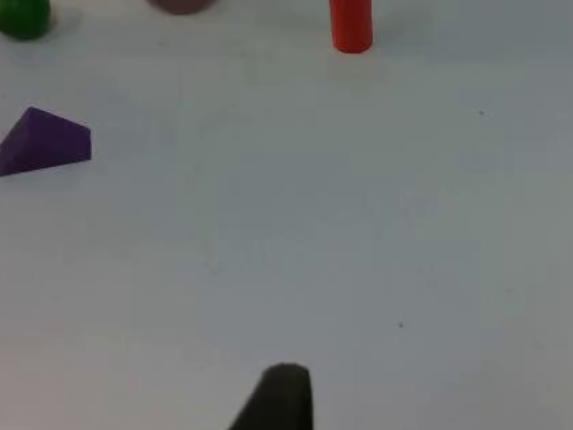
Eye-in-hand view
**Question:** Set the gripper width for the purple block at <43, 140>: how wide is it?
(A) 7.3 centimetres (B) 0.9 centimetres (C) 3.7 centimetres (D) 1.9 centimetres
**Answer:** (C) 3.7 centimetres

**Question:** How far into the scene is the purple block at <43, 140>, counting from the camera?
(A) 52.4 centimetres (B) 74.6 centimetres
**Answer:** (A) 52.4 centimetres

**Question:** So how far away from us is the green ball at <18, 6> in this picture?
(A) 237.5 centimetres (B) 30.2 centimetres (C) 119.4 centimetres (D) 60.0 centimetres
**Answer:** (D) 60.0 centimetres

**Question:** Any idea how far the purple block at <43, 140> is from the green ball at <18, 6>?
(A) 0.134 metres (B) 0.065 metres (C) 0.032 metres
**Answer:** (A) 0.134 metres

